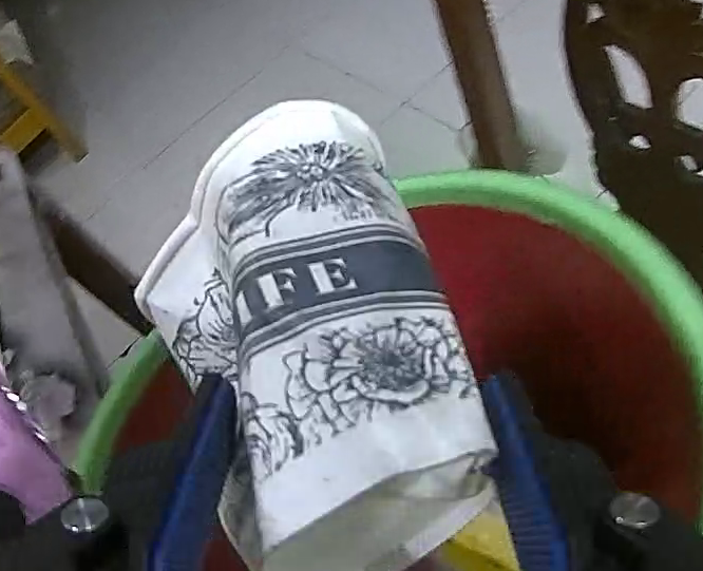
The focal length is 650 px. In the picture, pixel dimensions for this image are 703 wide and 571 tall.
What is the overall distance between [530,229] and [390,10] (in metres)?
1.796

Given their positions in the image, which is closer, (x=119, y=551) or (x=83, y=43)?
(x=119, y=551)

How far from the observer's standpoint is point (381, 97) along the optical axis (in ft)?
5.313

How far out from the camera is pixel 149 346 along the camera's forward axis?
27.8 centimetres

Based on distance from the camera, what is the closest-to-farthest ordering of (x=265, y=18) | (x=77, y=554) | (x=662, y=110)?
1. (x=77, y=554)
2. (x=662, y=110)
3. (x=265, y=18)

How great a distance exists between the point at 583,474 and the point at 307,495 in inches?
1.64

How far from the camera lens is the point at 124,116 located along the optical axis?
217.8cm

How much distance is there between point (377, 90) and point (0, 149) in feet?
3.755

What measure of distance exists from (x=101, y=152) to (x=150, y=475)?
7.295ft

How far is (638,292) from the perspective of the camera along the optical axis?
203 millimetres

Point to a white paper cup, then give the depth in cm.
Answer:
(331, 344), 10.6 cm

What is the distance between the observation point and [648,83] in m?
0.386

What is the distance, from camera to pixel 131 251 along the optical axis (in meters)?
1.699

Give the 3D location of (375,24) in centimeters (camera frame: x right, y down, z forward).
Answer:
(7.0, -77.4, 182.6)

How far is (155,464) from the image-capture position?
0.307 ft

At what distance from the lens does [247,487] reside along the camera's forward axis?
0.356 feet

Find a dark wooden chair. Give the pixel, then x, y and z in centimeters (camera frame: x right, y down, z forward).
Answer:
(682, 6), at (19.8, -16.2, 32.5)

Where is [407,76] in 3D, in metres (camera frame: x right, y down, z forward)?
(0.147, -0.542, 1.627)

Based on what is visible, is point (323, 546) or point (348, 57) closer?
point (323, 546)
